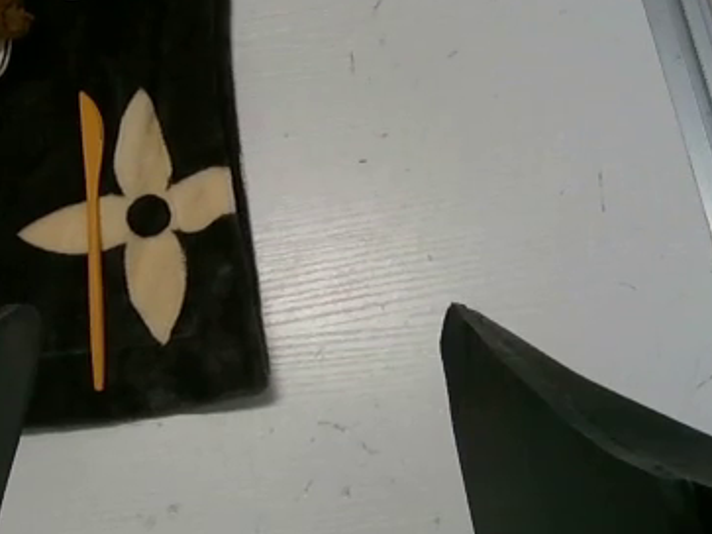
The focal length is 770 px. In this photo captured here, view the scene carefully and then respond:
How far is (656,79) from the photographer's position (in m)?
0.48

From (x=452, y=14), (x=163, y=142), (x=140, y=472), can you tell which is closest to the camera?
(x=140, y=472)

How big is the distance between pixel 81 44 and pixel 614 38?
1.118 ft

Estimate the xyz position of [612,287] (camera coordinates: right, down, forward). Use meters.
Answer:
(0.145, 0.011, 0.455)

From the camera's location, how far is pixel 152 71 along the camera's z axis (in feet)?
1.56

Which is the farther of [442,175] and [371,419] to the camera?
[442,175]

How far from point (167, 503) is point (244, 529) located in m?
0.05

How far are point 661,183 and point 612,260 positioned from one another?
0.184 ft

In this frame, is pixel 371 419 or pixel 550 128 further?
pixel 550 128

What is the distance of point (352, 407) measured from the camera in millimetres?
444

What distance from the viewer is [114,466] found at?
439 millimetres

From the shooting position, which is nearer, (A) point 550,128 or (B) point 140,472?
(B) point 140,472

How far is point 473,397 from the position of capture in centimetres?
13.6

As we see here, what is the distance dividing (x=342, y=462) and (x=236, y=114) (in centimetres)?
22.3

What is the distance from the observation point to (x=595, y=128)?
0.48 meters

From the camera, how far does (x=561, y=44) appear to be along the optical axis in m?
0.49

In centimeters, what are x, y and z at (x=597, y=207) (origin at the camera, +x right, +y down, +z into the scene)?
(14.0, -3.5, 46.7)

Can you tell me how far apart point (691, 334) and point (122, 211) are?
0.34 metres

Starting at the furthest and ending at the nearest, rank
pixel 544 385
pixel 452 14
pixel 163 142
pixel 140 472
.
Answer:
pixel 452 14
pixel 163 142
pixel 140 472
pixel 544 385

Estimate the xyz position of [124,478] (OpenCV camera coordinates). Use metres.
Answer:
(-0.134, 0.122, 0.437)

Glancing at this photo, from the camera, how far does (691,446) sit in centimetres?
9.0

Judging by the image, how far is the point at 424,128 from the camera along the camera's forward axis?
1.581ft

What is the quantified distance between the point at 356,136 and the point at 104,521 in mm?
274
